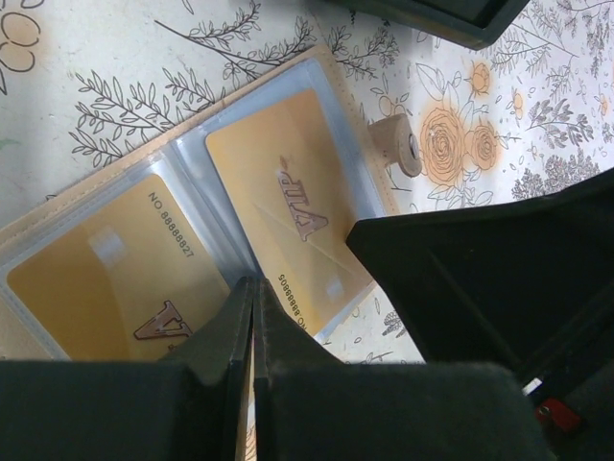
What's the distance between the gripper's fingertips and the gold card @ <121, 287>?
roughly 1.9 in
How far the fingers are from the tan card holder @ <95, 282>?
roughly 2.2 in
